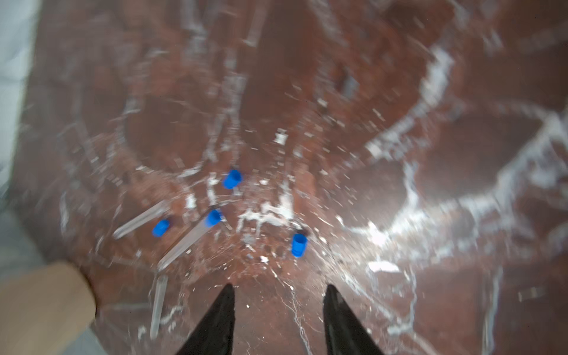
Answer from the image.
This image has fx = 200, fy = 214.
Left or right: where is the blue stopper located at (298,240) relative to the jaws? Reply in plain English. -> Relative to the end effector, the blue stopper located at (298,240) falls on the right.
How far forward must the end effector still travel before its fingertips draw even with the test tube located at (211,219)? [m] Reply in plain English. -> The forward distance from the fingertips along the tool axis to the test tube located at (211,219) is 0.14 meters.
Would the gripper have to move left or right to meet the test tube located at (211,219)? Reply in plain English. -> The test tube located at (211,219) lies to the gripper's left.
What's the distance from my viewpoint to the blue stopper located at (298,240)? [m] Reply in plain English. -> The blue stopper located at (298,240) is at a depth of 0.23 meters.
